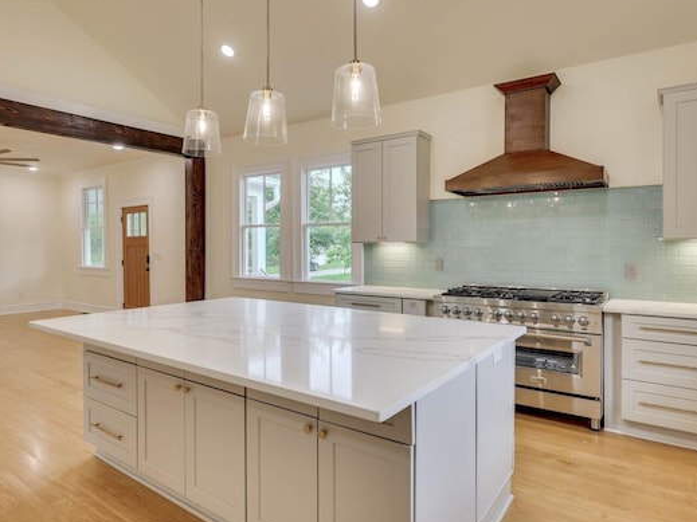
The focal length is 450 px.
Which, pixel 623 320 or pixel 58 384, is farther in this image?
pixel 58 384

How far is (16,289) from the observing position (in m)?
8.55

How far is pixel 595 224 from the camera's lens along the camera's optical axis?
3.78 m

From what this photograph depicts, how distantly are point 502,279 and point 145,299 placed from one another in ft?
19.4

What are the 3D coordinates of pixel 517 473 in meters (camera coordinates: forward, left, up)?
(2.71, -0.98, -1.24)

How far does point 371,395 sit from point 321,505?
0.63 meters

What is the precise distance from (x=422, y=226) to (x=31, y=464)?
3.51m

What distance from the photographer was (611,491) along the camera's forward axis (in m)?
2.54

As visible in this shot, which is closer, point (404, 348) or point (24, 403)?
point (404, 348)

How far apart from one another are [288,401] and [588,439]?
2.53 meters

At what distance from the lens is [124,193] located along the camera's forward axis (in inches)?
308

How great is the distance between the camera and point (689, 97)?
124 inches

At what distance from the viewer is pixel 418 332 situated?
215 cm

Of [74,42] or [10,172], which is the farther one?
[10,172]

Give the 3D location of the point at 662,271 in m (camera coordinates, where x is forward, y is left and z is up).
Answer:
(3.55, -2.35, -0.08)

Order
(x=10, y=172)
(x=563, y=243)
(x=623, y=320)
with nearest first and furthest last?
(x=623, y=320) < (x=563, y=243) < (x=10, y=172)

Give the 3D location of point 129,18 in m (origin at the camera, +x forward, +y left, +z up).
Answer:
(4.53, 2.28, 2.53)

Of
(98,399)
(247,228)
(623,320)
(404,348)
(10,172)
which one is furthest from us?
(10,172)

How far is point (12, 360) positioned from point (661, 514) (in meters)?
6.00

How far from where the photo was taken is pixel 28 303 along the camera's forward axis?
873 centimetres

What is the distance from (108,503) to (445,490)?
174 centimetres

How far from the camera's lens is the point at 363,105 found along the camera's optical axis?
6.71 ft

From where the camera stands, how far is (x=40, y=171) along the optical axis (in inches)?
335
